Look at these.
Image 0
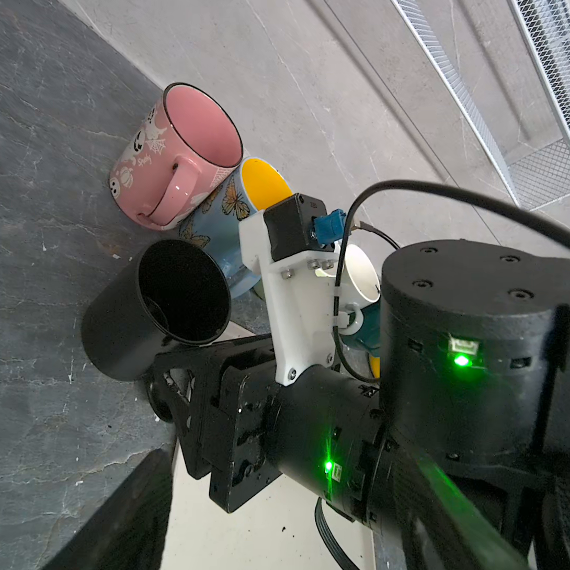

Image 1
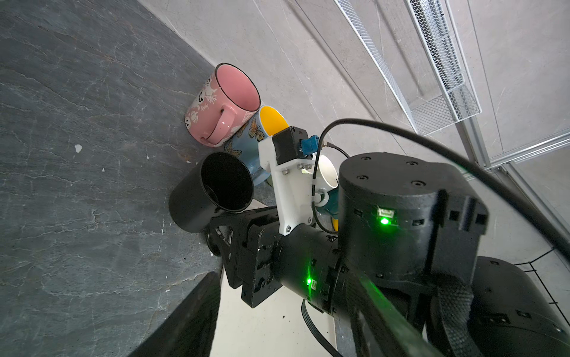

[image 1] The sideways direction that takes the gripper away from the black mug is right.
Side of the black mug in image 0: left.
